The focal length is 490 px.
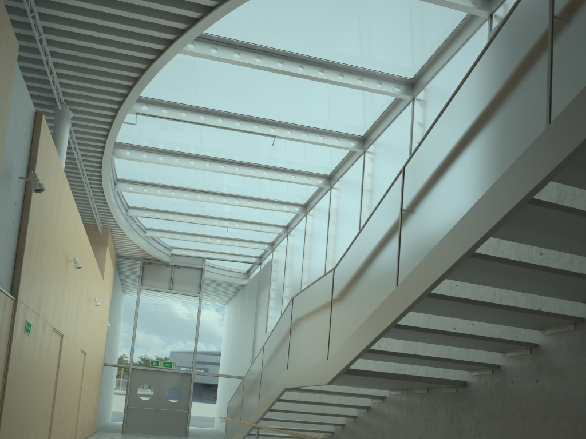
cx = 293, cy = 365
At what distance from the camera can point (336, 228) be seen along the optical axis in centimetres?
990

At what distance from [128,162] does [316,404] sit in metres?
6.64

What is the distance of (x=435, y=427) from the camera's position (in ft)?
18.9

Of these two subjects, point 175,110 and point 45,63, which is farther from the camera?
point 175,110

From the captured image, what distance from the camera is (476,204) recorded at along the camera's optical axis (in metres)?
2.87

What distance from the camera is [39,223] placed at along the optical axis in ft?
18.4

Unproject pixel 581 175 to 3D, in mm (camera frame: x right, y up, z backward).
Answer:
(1539, 1011, -2597)

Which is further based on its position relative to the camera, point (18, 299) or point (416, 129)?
point (416, 129)

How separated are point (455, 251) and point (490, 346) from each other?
1741 millimetres

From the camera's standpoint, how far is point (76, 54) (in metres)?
5.99

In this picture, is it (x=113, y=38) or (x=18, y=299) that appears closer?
(x=18, y=299)

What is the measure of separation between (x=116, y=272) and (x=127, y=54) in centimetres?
1025

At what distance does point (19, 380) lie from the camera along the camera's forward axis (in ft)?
18.0

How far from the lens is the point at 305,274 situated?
38.4 feet

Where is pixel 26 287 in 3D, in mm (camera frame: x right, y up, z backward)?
(-2932, 854, -5340)

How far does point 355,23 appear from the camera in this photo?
19.9ft

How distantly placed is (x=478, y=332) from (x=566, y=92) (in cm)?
309

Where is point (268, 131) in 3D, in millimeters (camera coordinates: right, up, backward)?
(-419, 4031, -8376)

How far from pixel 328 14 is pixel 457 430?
522cm

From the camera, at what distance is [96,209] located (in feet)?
37.4

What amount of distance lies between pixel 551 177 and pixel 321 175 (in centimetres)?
863

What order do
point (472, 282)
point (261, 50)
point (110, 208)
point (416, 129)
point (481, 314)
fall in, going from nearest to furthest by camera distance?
point (472, 282)
point (481, 314)
point (261, 50)
point (416, 129)
point (110, 208)

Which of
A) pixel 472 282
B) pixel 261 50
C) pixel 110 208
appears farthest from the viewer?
pixel 110 208
